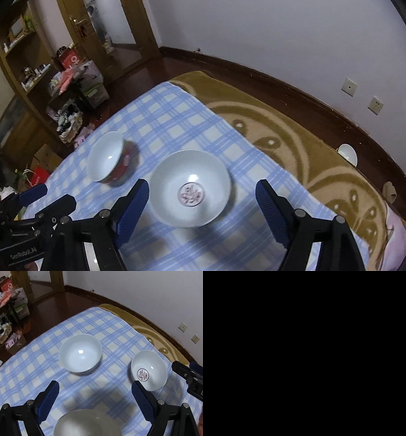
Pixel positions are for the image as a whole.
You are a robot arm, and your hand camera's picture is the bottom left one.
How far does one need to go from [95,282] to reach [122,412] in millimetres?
1549

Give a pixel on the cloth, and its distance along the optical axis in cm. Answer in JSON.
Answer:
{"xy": [105, 327], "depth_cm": 36.3}

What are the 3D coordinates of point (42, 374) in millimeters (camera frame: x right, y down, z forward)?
(-175, 62, 251)

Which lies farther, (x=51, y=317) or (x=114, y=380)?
(x=51, y=317)

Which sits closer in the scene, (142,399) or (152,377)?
(142,399)

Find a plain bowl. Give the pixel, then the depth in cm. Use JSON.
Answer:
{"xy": [80, 353], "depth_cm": 28.7}

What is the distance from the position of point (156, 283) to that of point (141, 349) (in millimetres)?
886

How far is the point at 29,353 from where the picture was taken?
27.8cm

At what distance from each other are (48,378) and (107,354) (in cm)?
18.9

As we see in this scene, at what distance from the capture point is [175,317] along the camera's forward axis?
2.525 feet

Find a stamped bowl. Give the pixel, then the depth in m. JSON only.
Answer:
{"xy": [149, 370], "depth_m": 0.275}

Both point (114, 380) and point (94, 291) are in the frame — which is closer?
point (114, 380)

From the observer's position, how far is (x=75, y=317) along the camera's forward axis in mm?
393

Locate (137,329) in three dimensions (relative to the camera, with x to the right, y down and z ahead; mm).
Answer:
(147, -100, 384)

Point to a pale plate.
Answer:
(88, 433)

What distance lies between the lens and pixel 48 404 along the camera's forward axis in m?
0.072

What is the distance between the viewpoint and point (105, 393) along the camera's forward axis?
0.774ft

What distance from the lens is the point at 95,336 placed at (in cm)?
33.0

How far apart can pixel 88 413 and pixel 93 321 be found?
1.064ft

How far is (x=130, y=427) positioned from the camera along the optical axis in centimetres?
19.0

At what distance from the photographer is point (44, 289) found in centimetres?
136.8
